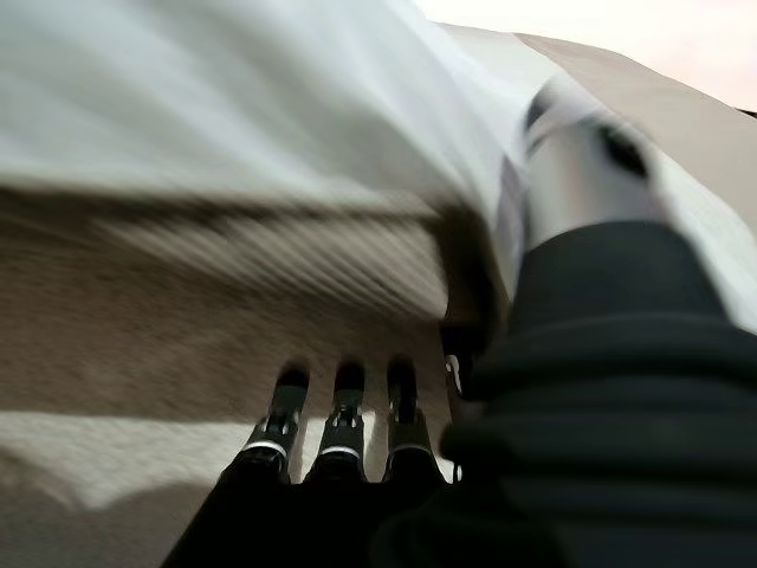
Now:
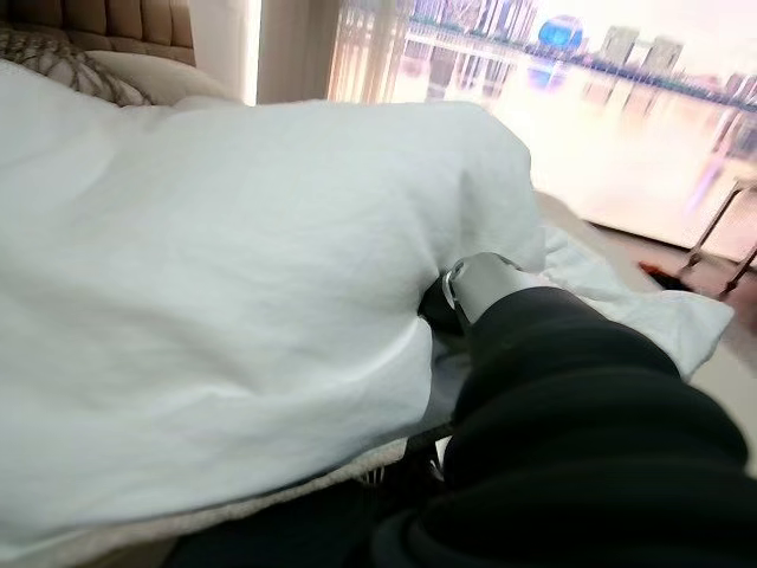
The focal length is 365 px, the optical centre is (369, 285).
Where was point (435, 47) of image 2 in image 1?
out of view
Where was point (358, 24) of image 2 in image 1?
out of view
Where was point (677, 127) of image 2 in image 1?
out of view
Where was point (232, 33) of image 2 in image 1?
out of view
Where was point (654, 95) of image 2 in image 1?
out of view
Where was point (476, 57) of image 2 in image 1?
out of view
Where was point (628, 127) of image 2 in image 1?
out of view
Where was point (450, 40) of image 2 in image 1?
out of view
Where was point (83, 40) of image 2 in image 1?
out of view
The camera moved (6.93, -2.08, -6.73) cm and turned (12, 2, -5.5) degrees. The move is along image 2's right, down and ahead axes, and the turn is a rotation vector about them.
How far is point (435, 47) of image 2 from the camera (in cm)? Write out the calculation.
Same point in image 1: out of view, so can't triangulate
Depth ≈ 270.5 cm
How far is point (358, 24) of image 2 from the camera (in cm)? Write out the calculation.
Same point in image 1: out of view, so can't triangulate
Depth ≈ 271.5 cm
